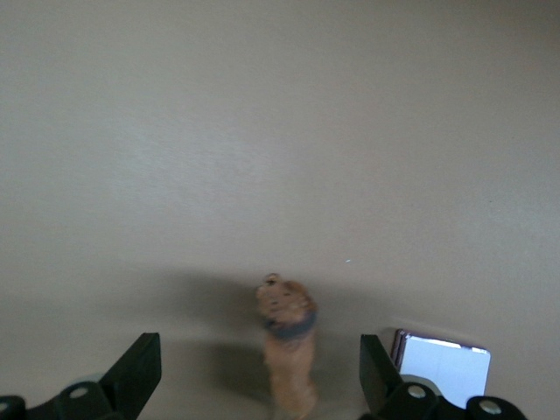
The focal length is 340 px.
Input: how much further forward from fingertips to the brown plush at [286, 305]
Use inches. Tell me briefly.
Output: The brown plush: 0.8 inches.
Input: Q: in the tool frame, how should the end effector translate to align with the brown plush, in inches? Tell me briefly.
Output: About 0.5 inches right and 0.4 inches up.
